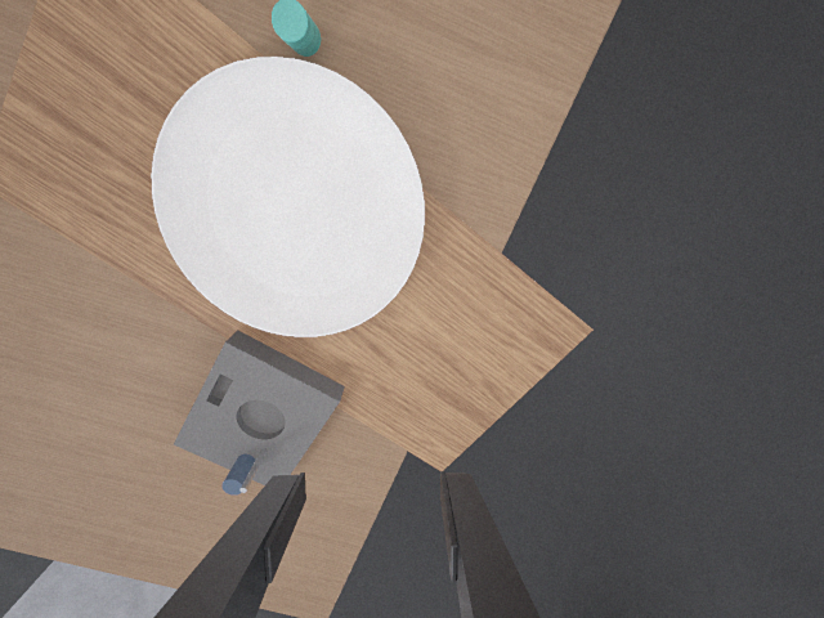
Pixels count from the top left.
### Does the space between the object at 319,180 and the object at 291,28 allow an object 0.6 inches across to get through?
no

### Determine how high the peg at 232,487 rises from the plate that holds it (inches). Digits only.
1.4

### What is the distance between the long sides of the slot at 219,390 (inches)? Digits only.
0.5

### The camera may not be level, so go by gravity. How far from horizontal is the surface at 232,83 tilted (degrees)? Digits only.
44

